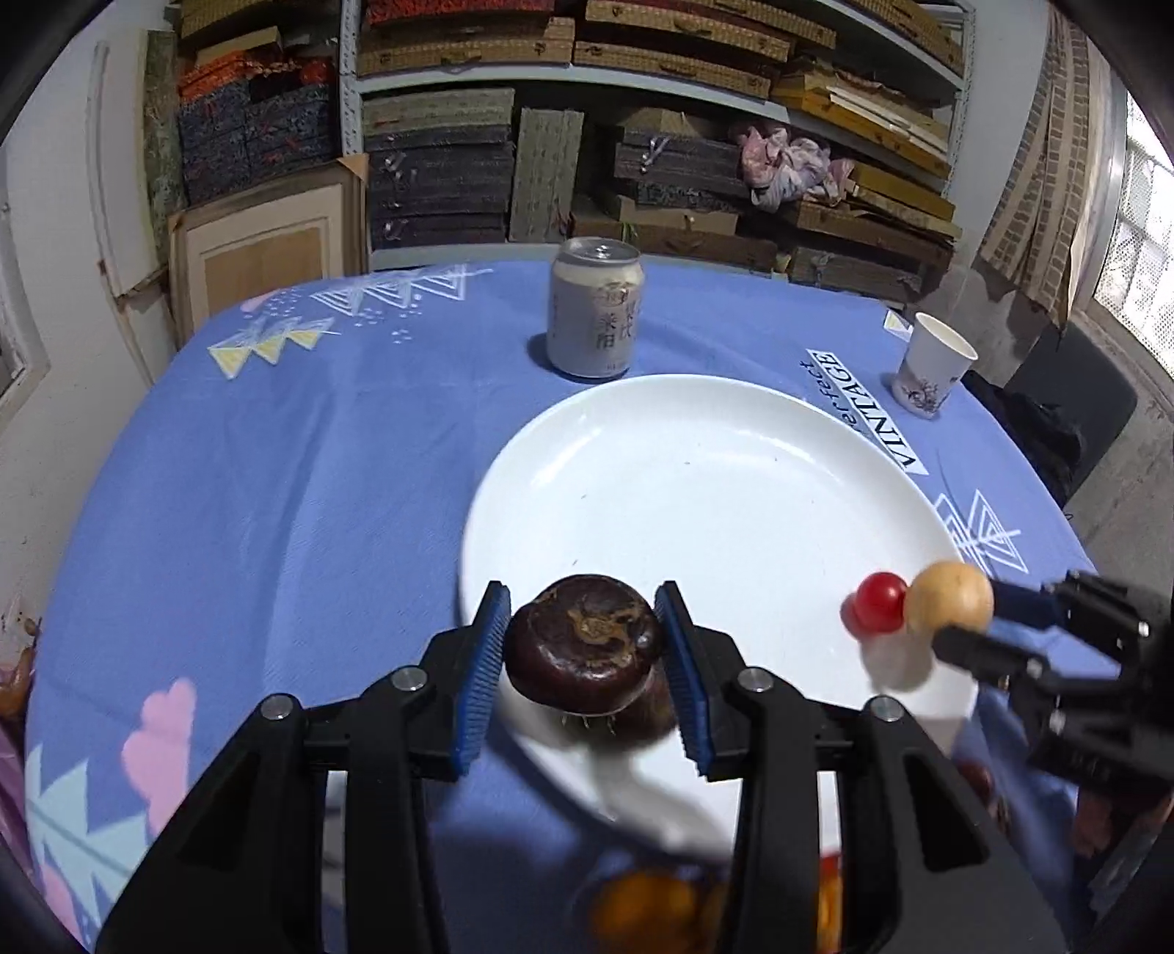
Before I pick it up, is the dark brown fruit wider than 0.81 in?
yes
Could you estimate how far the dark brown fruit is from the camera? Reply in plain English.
That's 4.1 in.
